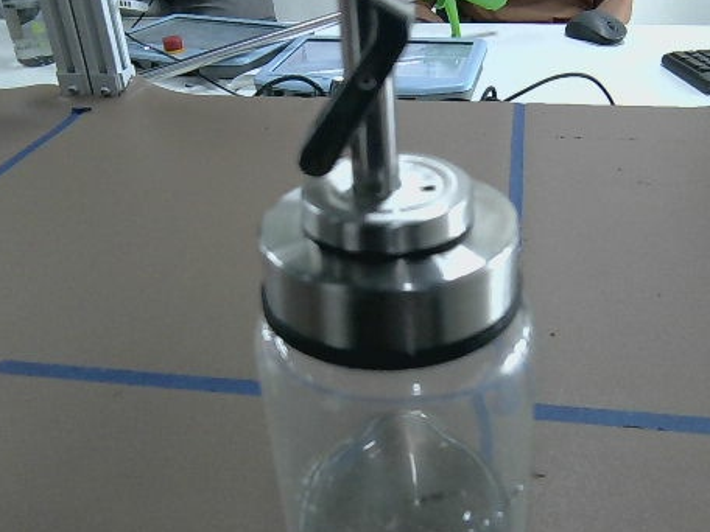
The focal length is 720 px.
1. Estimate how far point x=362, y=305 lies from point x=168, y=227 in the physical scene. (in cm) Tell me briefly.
It's about 38.5 centimeters.
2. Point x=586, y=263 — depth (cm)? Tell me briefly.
Looks like 42.5 centimeters.
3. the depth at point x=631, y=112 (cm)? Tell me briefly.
Depth: 62.3 centimeters.
